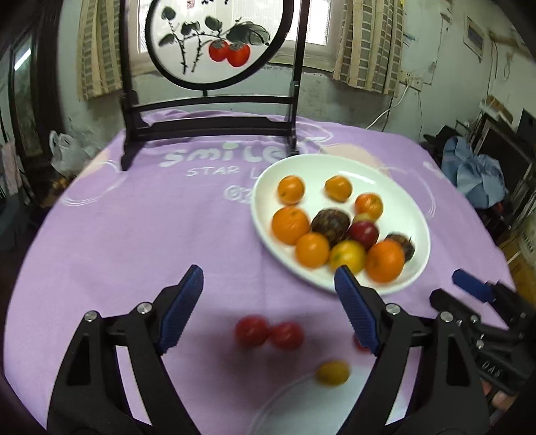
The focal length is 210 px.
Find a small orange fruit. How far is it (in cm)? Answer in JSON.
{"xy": [291, 224], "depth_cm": 21.7}
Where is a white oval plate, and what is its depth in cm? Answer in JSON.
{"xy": [402, 216], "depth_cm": 27.2}
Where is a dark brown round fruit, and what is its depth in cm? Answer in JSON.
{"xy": [404, 242], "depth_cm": 21.2}
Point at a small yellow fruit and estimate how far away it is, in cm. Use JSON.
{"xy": [332, 373], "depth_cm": 12.5}
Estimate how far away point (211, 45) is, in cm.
25.8
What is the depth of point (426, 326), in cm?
6.2
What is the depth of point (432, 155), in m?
0.894
